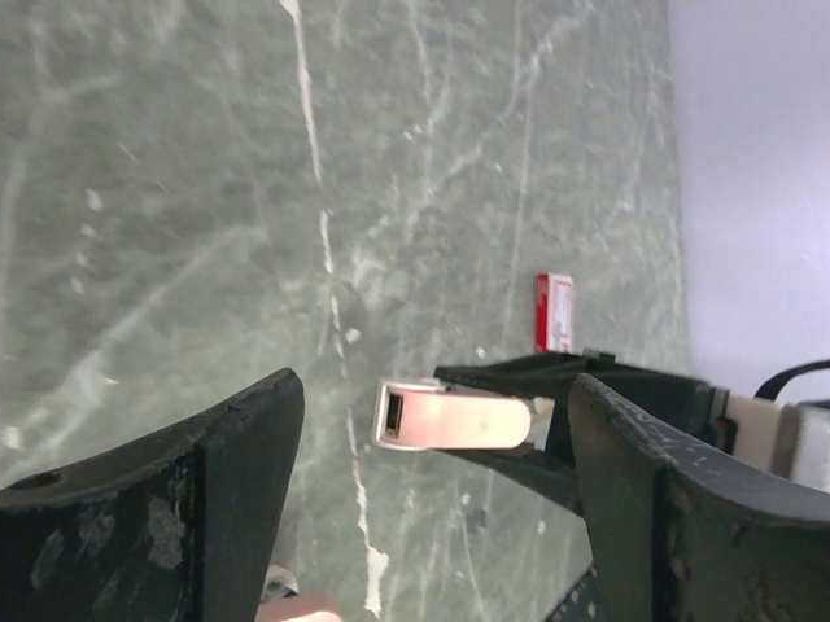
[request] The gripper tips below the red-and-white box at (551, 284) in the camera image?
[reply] yes
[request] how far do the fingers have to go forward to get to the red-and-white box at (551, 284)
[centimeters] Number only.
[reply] 20.7
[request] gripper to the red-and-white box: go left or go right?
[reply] right
